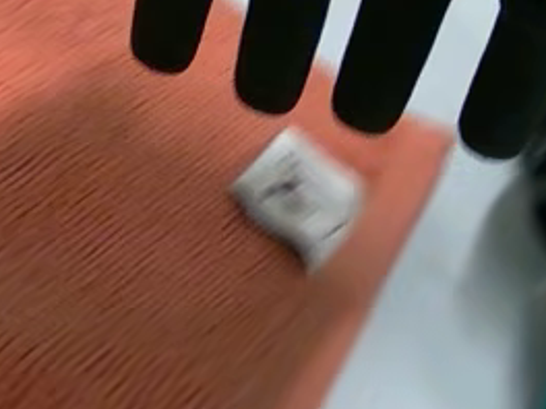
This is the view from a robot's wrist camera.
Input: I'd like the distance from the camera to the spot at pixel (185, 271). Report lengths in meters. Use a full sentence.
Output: Along the camera's viewing axis, the spot at pixel (185, 271) is 0.203 meters out.
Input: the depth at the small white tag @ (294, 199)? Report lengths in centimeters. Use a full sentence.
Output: From the lens, the small white tag @ (294, 199) is about 24.8 centimeters away.
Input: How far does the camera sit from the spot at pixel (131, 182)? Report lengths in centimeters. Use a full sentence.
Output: The spot at pixel (131, 182) lies at roughly 21.3 centimeters from the camera.
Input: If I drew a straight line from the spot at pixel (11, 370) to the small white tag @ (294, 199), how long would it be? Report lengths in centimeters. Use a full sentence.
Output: The direct distance between the spot at pixel (11, 370) and the small white tag @ (294, 199) works out to 11.3 centimeters.
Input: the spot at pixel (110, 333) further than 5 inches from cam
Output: yes
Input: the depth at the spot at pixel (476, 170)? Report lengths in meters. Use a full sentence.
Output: The spot at pixel (476, 170) has a depth from the camera of 0.337 meters.
